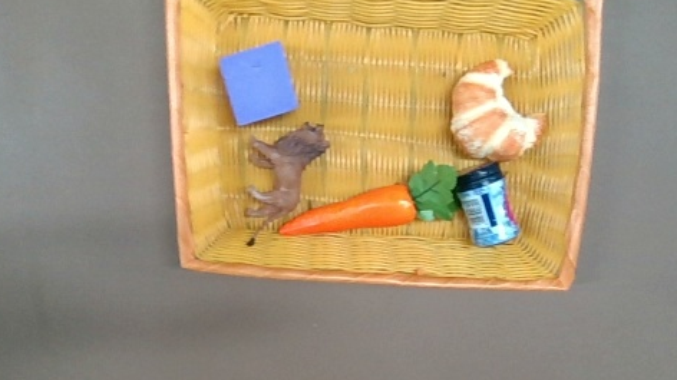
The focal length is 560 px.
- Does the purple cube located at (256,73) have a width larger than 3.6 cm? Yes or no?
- yes
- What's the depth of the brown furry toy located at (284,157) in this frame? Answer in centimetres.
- 56.4 cm
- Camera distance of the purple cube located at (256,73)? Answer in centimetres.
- 51.1 cm
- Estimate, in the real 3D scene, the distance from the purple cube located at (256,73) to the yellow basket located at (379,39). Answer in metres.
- 0.138 m
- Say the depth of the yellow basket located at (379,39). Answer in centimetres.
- 56.0 cm
